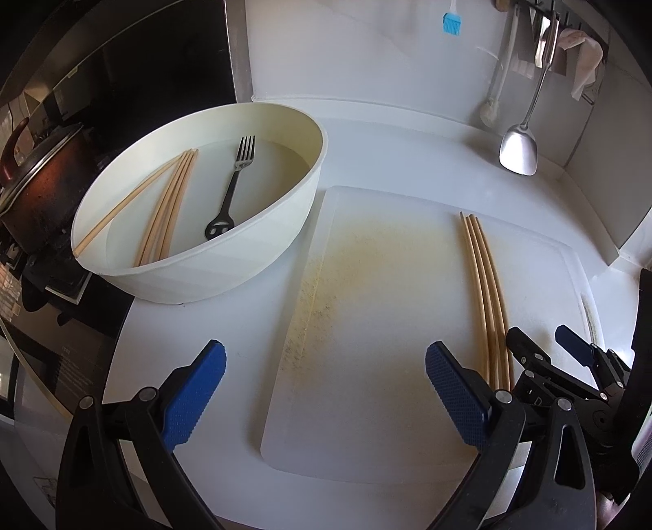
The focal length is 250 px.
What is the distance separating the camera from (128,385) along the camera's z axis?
0.492 feet

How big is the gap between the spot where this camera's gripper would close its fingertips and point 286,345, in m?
0.053

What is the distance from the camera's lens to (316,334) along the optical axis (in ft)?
0.578

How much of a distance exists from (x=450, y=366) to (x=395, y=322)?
3.85 inches

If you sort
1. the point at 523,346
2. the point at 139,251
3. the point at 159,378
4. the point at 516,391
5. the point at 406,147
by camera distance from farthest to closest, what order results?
1. the point at 406,147
2. the point at 139,251
3. the point at 159,378
4. the point at 523,346
5. the point at 516,391

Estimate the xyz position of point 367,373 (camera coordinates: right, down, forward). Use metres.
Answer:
(0.028, 0.069, 0.160)

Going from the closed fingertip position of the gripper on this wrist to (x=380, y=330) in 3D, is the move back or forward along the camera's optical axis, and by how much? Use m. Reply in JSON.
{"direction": "forward", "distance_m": 0.047}

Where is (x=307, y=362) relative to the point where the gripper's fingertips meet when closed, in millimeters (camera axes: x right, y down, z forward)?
(-13, 27, 34)

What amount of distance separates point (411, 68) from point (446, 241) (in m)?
0.343

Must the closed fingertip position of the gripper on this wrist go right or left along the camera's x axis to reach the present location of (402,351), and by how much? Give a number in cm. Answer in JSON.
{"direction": "right", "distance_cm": 5.6}

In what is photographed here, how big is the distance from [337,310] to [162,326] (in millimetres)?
155

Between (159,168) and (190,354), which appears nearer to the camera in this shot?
(190,354)

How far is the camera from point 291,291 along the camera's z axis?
204 mm

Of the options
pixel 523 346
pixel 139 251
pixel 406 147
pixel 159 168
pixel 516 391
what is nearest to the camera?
pixel 516 391

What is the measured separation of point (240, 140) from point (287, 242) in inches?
8.39

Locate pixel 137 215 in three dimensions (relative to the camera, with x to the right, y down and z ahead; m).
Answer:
(-0.224, -0.068, 0.228)

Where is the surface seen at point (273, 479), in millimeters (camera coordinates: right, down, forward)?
(-35, 138, 121)

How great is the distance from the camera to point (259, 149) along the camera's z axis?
0.291 meters

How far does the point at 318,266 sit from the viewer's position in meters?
0.209

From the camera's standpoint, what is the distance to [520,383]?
4.04 inches

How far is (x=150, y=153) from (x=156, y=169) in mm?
27

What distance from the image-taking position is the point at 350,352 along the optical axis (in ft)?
0.553

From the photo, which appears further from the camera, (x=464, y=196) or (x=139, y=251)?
(x=464, y=196)

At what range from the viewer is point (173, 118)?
0.350 meters

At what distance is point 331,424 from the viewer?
0.141 m

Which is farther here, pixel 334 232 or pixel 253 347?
pixel 334 232

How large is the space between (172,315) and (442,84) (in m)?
0.537
